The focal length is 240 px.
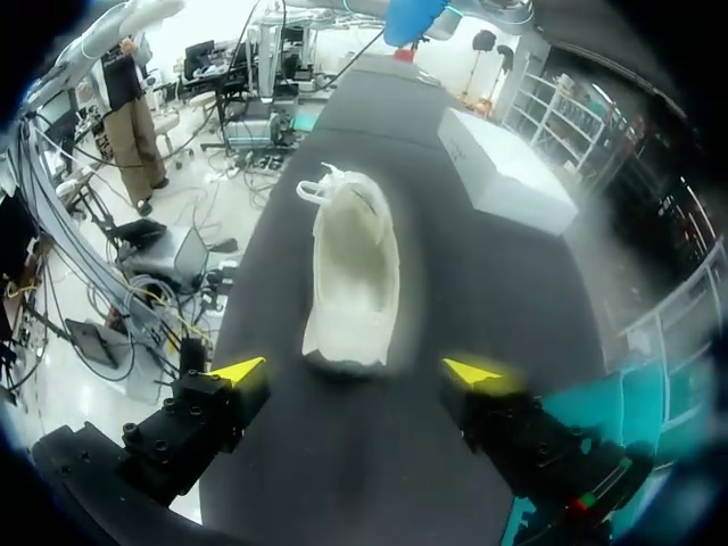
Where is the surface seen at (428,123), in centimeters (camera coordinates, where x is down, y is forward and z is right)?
(-51.6, 66.9, 24.0)

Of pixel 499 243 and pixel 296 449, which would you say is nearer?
pixel 296 449

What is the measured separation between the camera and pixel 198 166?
158.8cm

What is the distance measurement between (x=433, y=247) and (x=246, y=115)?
76.93 inches

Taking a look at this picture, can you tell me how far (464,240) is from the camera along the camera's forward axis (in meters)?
0.374

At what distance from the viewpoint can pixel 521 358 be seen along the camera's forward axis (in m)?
0.273

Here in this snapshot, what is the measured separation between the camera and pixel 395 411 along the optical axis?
0.746 feet

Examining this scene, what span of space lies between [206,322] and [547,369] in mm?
1091

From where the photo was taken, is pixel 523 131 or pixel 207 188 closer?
pixel 207 188

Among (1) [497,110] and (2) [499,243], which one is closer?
(2) [499,243]

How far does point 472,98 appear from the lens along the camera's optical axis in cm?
315.5

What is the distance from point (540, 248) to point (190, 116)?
13.271ft

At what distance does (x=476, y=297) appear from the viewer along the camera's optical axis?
0.317m

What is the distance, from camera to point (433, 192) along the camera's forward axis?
43.4 cm

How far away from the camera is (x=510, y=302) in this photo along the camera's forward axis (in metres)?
0.321

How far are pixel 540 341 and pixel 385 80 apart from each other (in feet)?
4.741

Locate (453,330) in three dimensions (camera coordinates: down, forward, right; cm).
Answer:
(6.9, 28.5, 12.3)
